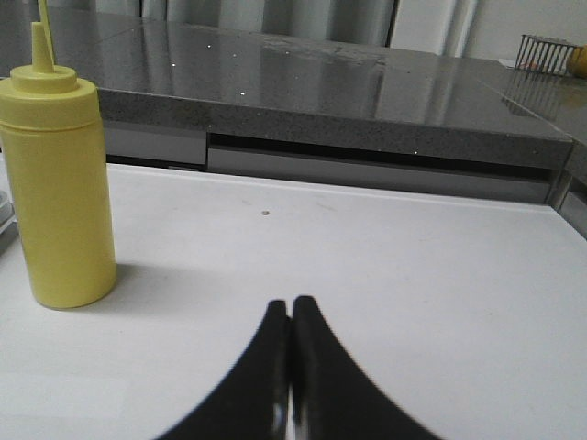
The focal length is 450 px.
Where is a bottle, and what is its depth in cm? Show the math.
Location: (58, 188)
Opposite edges: (37, 21), (73, 308)
Size in pixels = √((73 − 37)² + (308 − 21)²) = 289 px
True size ≈ 19.8 cm
Distance = focal length × true size / size in pixels = 450 × 19.8 / 289 = 30.8 cm
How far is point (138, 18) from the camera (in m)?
1.038
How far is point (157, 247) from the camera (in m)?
0.428
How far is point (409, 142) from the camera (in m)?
0.556
